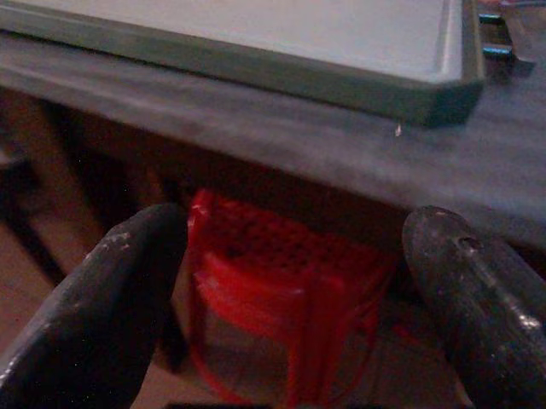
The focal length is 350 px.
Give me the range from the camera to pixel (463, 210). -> The depth is 13.9 cm.
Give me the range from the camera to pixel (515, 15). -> The depth is 25.6 cm.
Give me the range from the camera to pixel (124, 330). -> The depth is 6.5 cm.
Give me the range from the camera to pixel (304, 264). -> The depth is 39.7 cm.
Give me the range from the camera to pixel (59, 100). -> The depth is 20.4 cm.
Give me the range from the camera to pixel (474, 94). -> The depth is 16.2 cm.
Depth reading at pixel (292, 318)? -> Pixel (292, 318) sits about 40.9 cm away.
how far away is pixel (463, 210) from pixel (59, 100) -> Roughly 22.2 cm in a straight line.
